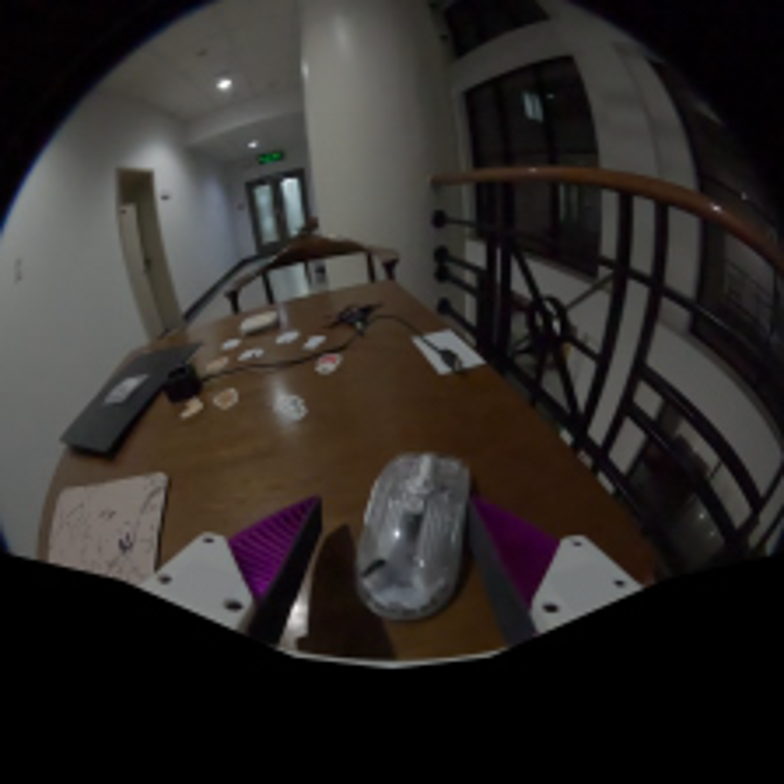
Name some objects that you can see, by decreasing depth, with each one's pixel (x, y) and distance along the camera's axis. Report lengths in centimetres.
1. wooden chair: [306, 246], 118.2 cm
2. white paper sheet: [446, 341], 41.0 cm
3. small sticker: [334, 362], 39.1 cm
4. black power adapter: [183, 383], 34.9 cm
5. small sticker: [229, 400], 34.0 cm
6. small sticker: [194, 407], 33.5 cm
7. small sticker: [292, 407], 31.8 cm

